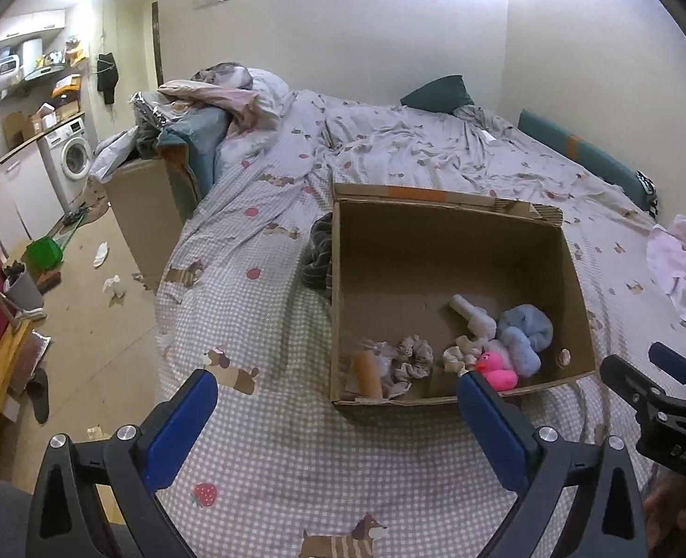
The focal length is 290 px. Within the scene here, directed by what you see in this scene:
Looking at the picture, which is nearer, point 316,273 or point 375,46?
point 316,273

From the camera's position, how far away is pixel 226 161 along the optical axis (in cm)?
54.4

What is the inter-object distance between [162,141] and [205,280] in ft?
0.871

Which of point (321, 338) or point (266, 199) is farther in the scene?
point (266, 199)

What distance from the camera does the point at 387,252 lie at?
35.0 centimetres

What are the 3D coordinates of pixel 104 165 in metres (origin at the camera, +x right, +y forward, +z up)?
(-0.664, 0.548, 0.327)

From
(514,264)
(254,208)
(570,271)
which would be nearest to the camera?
(570,271)

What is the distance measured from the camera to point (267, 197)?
21.09 inches

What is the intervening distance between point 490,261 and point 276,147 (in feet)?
1.833

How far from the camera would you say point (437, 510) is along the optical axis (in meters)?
0.191

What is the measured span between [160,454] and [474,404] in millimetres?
106

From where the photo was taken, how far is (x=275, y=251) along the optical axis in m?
0.445

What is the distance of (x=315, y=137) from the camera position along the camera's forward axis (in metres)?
0.850

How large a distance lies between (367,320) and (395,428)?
0.417 feet

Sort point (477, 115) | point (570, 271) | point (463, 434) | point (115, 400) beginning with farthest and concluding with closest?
point (477, 115)
point (115, 400)
point (570, 271)
point (463, 434)

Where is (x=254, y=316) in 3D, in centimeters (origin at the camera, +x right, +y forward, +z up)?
(-11.1, 34.9, -4.7)

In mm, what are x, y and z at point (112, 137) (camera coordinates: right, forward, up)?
(-709, 593, 447)

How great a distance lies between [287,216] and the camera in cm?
53.7

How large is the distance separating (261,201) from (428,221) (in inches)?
13.81

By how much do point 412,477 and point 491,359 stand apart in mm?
143

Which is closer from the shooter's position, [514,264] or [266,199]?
[514,264]

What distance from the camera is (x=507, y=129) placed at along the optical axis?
123.2cm

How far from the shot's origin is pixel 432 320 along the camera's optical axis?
12.99 inches
